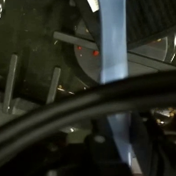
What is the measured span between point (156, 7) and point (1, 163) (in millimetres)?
276

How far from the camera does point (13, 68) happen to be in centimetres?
41.0

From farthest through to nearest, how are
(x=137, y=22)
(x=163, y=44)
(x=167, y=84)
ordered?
(x=163, y=44)
(x=137, y=22)
(x=167, y=84)

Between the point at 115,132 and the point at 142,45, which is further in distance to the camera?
the point at 142,45

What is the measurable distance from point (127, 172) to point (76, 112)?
25 mm

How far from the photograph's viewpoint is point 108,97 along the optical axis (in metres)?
0.11

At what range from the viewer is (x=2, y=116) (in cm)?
56.6

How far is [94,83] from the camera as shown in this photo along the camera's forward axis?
0.45 meters

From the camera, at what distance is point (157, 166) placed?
139mm

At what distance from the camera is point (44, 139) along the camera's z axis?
0.12 m

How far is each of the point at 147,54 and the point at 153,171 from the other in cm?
26.3

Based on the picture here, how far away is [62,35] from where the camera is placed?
14.96 inches

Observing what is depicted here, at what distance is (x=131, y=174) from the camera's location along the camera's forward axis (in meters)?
0.10

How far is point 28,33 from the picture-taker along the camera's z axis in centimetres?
46.4

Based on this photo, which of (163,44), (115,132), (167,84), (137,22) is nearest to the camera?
(167,84)

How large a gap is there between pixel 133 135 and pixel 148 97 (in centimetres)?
6.5

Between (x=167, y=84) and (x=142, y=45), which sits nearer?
(x=167, y=84)

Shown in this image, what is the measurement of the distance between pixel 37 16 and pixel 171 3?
0.19 m

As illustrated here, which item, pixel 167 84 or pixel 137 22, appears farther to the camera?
pixel 137 22

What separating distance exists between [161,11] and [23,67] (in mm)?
226

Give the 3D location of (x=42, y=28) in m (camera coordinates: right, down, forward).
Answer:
(-0.064, -0.082, 0.456)

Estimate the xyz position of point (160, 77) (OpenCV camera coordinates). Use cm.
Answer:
(2.3, -0.3, 10.7)

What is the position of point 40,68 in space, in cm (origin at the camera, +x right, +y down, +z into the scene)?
(-6.9, -2.9, 47.8)
